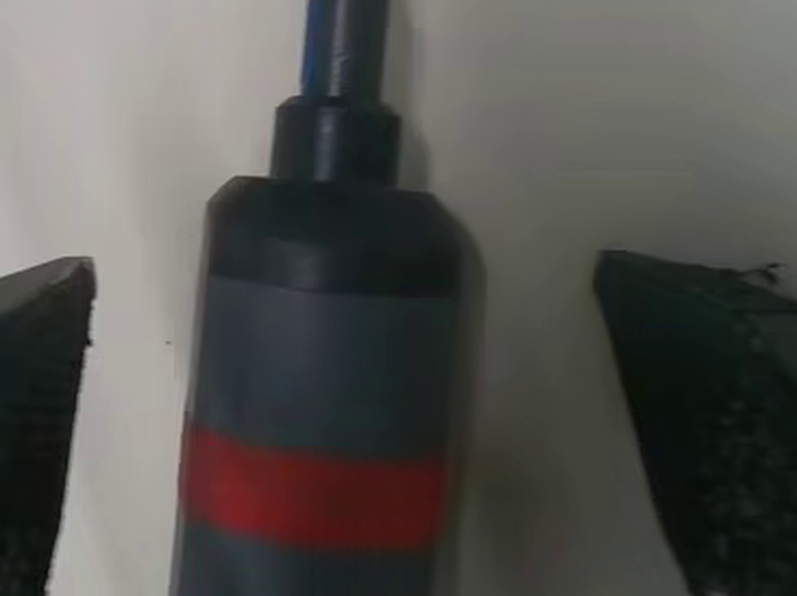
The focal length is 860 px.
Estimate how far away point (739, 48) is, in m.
0.09
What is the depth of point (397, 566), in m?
0.09
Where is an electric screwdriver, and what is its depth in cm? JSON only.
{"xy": [321, 442], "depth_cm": 9.5}
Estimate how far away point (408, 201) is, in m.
0.10
